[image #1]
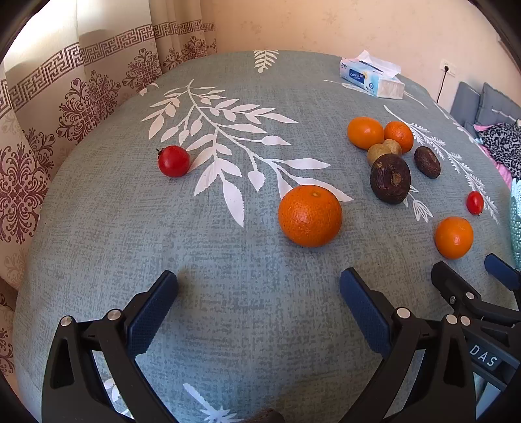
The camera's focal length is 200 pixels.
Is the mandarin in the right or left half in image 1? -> right
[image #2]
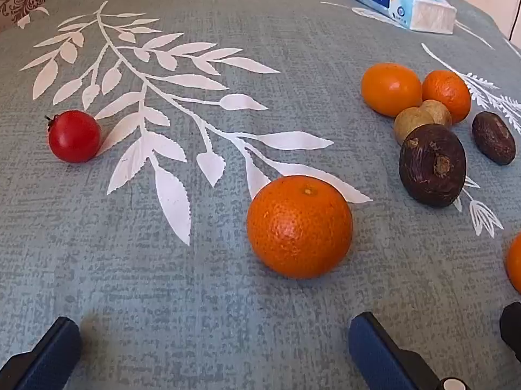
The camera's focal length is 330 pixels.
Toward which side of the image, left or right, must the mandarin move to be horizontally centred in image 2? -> left
